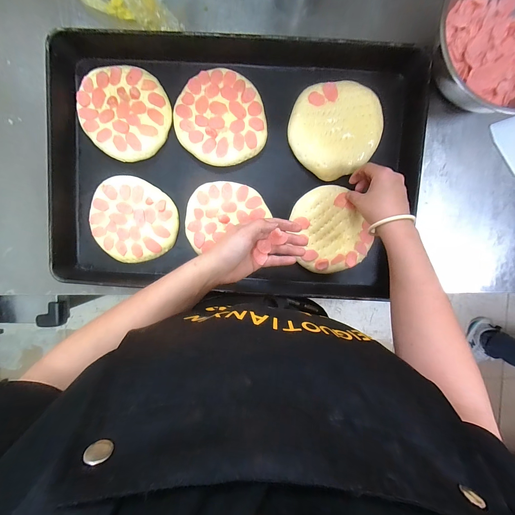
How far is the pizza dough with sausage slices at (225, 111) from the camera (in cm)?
43.3
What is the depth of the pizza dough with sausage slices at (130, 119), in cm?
43.5
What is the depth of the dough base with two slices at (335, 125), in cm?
43.0
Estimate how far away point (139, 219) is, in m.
0.44
